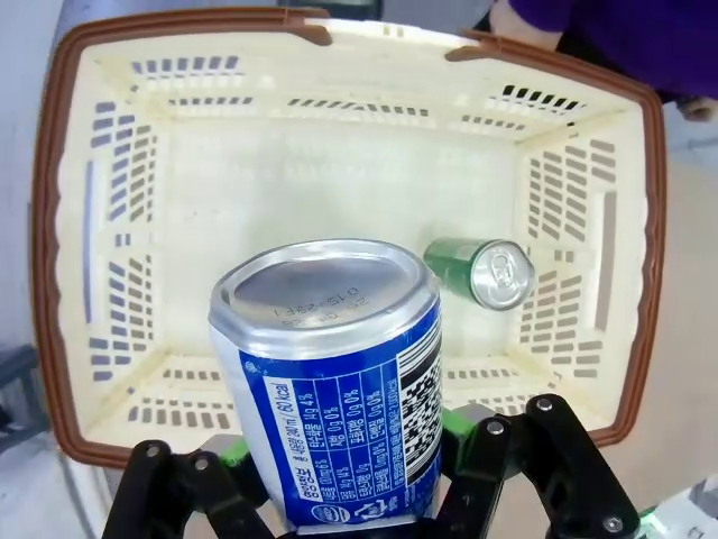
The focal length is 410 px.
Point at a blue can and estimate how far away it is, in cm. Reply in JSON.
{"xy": [332, 382], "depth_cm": 8.3}
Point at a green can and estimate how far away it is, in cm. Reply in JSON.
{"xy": [484, 270], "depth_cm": 27.8}
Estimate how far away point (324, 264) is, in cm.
10.7
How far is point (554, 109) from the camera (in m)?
0.277
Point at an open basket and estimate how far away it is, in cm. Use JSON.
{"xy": [49, 224], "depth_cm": 17.0}
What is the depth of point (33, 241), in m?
0.166
